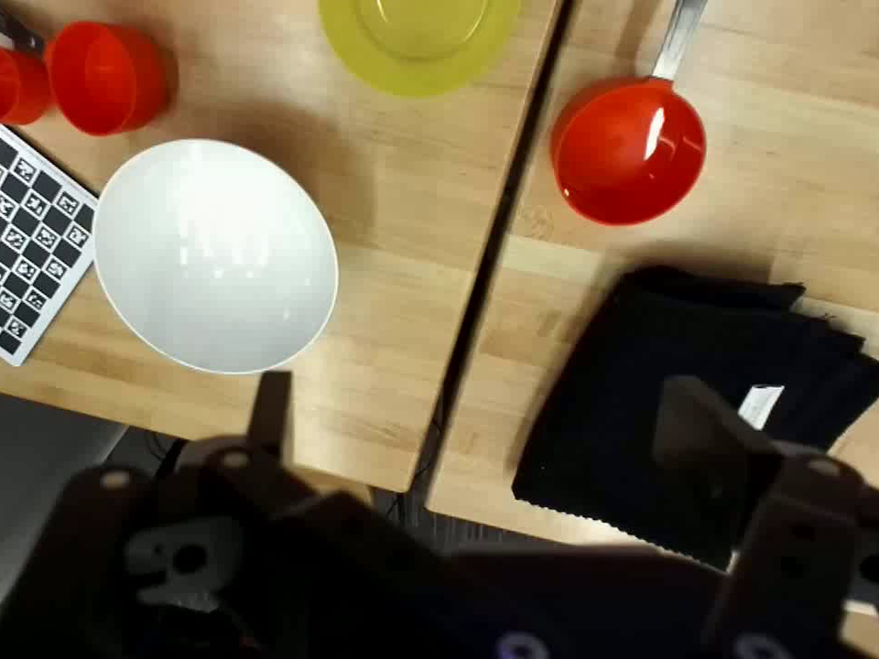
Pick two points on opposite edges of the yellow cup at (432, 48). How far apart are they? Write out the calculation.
Actual size ~ 10.9 cm
Opposite edges: (331, 48), (503, 48)
Size in pixels = 503 - 331 = 172 px
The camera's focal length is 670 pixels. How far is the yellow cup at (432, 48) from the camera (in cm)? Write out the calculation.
Distance from the camera = focal length * actual size / size in pixels = 670 * 10.9 / 172 = 42.5 cm
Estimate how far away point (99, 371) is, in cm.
62.0
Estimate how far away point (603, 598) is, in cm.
8.7
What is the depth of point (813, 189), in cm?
45.1
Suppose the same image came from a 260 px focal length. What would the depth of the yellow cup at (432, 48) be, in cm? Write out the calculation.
Distance from the camera = focal length * actual size / size in pixels = 260 * 10.9 / 172 = 16.5 cm
